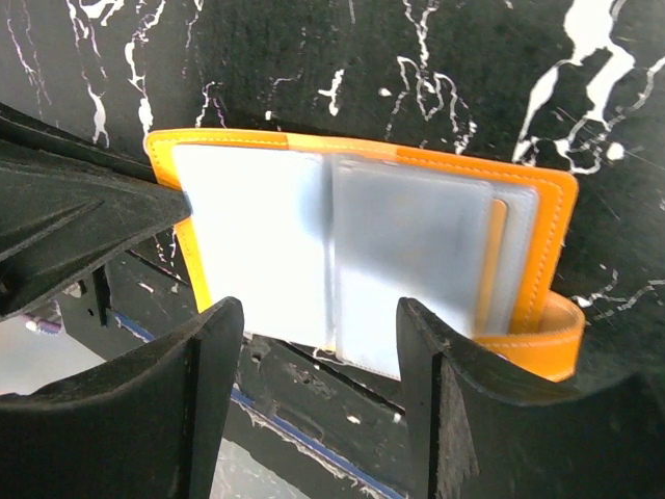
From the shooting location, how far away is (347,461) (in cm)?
26.3

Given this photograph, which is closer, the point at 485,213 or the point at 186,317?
the point at 485,213

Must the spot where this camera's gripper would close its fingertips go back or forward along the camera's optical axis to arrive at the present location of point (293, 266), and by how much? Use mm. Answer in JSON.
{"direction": "forward", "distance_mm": 44}

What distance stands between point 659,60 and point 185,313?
0.839 ft

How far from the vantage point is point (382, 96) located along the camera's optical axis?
15.2 centimetres

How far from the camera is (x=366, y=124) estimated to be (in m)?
0.160

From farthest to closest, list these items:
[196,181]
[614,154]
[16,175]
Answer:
[196,181], [16,175], [614,154]

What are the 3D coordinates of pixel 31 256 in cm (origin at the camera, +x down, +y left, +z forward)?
(0.3, 11.1, 16.6)

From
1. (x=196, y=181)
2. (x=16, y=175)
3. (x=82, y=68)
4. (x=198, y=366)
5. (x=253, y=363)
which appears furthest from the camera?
(x=253, y=363)

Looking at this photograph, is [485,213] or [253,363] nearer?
[485,213]

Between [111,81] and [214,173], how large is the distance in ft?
0.261

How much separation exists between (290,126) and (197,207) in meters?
0.054

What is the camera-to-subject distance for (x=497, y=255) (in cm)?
14.7

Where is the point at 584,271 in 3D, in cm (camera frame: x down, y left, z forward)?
(0.7, -8.3, 14.5)

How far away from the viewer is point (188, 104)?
19.5 cm

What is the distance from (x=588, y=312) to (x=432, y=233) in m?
0.059

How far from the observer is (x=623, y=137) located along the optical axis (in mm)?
124

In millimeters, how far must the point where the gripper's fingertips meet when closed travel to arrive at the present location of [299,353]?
100

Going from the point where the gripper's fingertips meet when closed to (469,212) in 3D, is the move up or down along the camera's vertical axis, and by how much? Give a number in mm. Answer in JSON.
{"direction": "up", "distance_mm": 31}

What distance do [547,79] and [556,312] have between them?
2.95 inches

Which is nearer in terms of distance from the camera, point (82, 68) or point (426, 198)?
point (426, 198)

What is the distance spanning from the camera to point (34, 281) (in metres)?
0.169

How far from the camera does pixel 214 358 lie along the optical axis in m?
0.116

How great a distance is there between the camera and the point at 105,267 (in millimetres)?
299

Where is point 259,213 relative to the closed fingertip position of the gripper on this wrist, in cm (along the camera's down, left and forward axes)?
(-3.4, 2.5, 3.8)

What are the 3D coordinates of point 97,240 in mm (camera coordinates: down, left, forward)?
(-3, 91, 175)

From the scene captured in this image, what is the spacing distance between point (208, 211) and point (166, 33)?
2.90 inches
